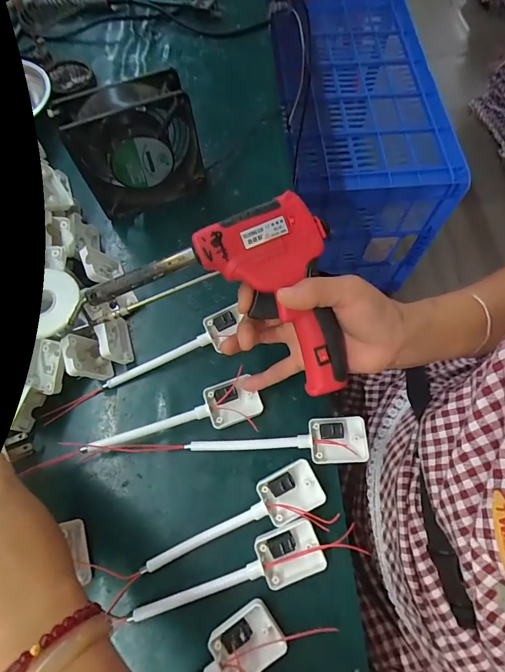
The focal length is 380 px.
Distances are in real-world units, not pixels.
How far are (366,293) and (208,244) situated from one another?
0.117 metres

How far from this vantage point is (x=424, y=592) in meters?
0.310

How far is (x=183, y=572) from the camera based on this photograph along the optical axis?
30.0 centimetres

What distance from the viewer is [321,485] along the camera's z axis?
31.1 centimetres

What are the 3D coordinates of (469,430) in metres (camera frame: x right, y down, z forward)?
(0.144, 0.063, 0.254)

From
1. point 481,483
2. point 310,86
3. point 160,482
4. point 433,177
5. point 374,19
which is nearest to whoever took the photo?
point 481,483

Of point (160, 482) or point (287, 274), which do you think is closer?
point (287, 274)

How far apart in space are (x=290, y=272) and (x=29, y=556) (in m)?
0.244

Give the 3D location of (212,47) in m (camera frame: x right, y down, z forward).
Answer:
(-0.055, -0.402, 0.533)

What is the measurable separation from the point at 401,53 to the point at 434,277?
684 millimetres

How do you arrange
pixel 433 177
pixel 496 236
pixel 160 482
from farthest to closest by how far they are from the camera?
pixel 496 236, pixel 433 177, pixel 160 482

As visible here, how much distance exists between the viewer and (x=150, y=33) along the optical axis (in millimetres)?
553

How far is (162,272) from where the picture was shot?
0.907 ft

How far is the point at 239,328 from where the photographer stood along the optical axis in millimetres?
290

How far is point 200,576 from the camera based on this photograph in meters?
0.297

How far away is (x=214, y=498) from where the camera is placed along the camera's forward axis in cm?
32.3

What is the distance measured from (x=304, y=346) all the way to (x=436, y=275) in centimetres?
121.1

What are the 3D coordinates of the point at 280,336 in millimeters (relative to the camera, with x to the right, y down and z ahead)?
(24, 0, 328)

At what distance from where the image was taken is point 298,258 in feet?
0.892

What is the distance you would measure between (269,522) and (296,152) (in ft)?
2.401

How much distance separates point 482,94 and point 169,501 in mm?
1759

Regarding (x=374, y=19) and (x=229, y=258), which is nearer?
(x=229, y=258)

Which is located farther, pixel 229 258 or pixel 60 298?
pixel 60 298
